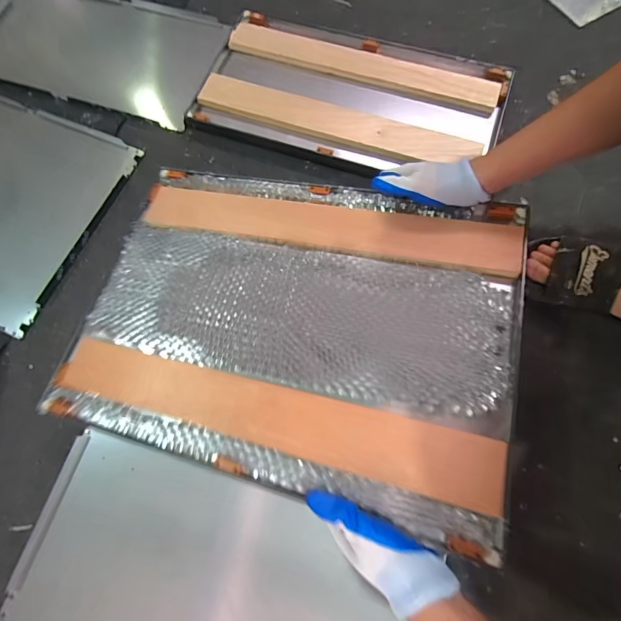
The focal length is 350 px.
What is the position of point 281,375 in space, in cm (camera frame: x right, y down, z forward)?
(-3.5, 8.0, 43.1)

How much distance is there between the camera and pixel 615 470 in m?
0.501

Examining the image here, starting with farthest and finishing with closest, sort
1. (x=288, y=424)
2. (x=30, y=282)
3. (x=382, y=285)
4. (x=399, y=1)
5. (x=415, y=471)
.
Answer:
(x=399, y=1) > (x=30, y=282) > (x=382, y=285) > (x=288, y=424) > (x=415, y=471)

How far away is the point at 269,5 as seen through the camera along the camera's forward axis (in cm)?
86.0

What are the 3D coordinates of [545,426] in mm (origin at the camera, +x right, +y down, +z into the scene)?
(351, 173, 524)

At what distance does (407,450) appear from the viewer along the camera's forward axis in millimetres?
354

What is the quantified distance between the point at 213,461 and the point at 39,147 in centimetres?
72.0

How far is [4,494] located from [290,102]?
79.5 cm

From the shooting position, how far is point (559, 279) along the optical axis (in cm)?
52.8

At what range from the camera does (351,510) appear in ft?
1.101

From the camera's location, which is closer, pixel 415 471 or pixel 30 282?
pixel 415 471

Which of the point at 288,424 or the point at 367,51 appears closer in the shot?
the point at 288,424

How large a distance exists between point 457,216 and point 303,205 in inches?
8.40

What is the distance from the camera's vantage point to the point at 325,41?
69.6cm

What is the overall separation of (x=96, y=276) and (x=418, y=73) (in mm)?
708

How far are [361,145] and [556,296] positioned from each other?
411 millimetres

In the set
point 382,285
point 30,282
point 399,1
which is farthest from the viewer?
point 399,1

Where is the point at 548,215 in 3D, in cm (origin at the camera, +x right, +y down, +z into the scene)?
(41.8, -16.6, 61.6)

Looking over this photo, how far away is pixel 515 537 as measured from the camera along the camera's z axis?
0.485 metres

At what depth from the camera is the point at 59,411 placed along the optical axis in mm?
457

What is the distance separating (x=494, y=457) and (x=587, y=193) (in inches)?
21.47

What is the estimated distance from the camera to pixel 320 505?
342 mm

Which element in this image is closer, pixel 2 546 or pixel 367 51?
pixel 2 546
